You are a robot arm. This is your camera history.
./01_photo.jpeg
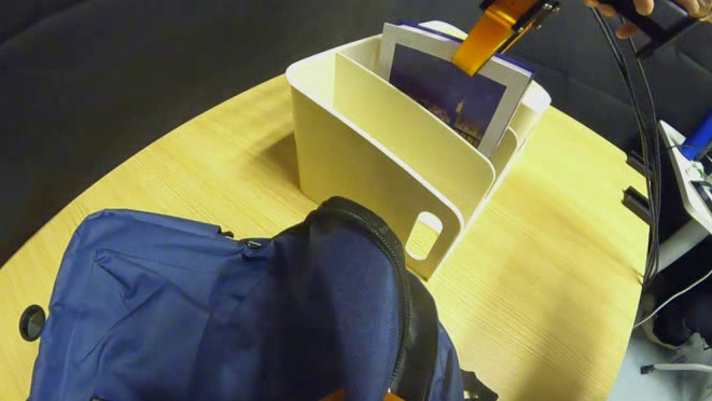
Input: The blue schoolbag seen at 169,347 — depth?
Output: 24.2cm
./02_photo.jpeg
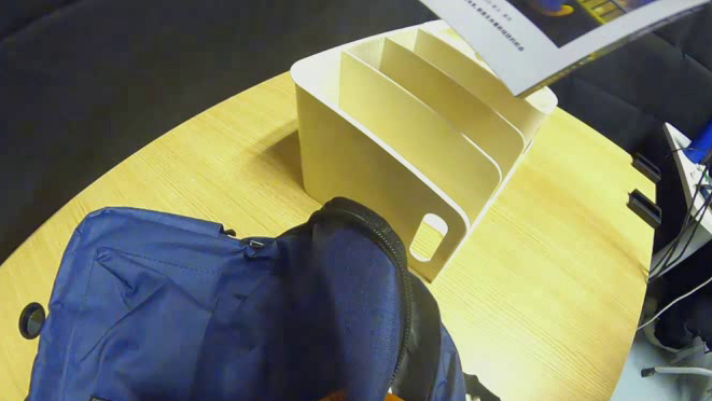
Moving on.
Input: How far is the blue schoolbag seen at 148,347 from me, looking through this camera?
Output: 22.9cm
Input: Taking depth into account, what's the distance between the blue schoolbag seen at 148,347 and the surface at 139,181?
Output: 29.6cm
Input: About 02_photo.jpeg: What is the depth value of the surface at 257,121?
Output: 53.0cm
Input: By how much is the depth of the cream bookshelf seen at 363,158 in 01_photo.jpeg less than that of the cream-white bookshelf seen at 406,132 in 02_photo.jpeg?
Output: 6.1cm
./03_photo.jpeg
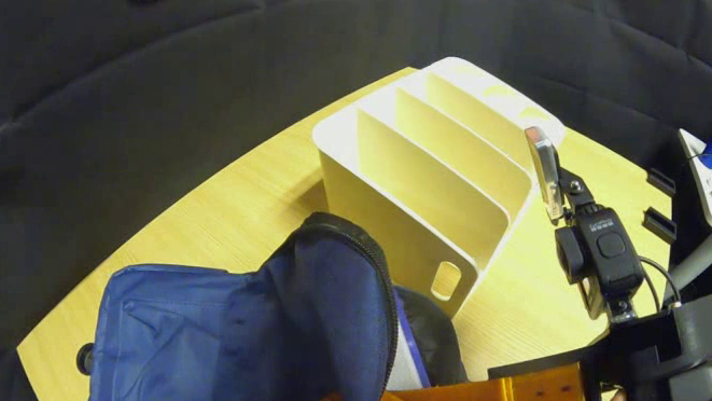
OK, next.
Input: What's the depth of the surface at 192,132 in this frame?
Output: 47.8cm
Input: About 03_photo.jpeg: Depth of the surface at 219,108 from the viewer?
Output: 49.6cm
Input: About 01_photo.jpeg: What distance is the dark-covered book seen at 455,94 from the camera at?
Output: 35.3cm
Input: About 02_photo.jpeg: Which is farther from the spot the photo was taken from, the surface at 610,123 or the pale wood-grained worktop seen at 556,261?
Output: The surface at 610,123
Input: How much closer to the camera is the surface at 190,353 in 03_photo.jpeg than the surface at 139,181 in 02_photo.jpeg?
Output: 14.5cm
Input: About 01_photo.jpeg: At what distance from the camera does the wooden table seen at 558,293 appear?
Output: 38.8cm
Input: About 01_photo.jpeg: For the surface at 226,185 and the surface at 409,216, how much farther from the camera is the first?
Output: 11.3cm
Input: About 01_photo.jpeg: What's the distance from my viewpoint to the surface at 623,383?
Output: 97.3cm
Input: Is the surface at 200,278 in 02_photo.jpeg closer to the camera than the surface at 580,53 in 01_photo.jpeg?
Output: Yes
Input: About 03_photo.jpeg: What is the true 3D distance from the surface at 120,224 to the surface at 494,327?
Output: 56.4cm
